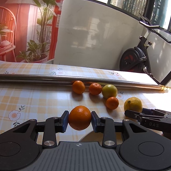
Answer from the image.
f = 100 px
relative depth the exercise bike located at (136, 60) wrt the long steel pole located at (40, 78) - 87.2 centimetres
the smaller orange located at (112, 106) distance to camera - 27.4 centimetres
shallower of point (5, 113) and the yellow-green fruit located at (109, 91) - Point (5, 113)
point (123, 47) range from camera - 146.4 centimetres
Euclidean point (5, 113)–the exercise bike located at (136, 60) - 133.2 centimetres
distance between point (26, 72) and the long steel pole located at (40, 78) - 9.4 centimetres
farther of point (109, 93) and point (136, 20) - Point (136, 20)
